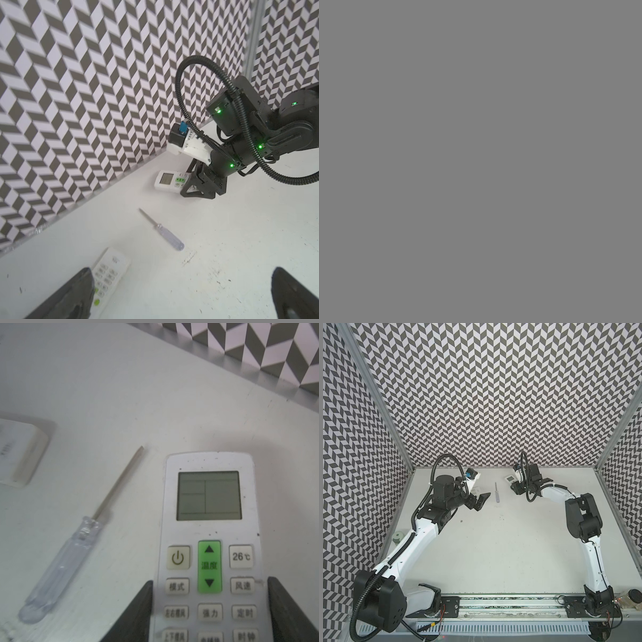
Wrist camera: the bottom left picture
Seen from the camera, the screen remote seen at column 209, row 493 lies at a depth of 93 millimeters.
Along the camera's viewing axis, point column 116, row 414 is 207 millimeters out.
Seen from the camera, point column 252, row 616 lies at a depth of 68 millimeters.
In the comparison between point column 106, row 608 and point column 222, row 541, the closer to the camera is point column 222, row 541.
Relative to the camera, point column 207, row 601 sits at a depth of 75 millimeters.
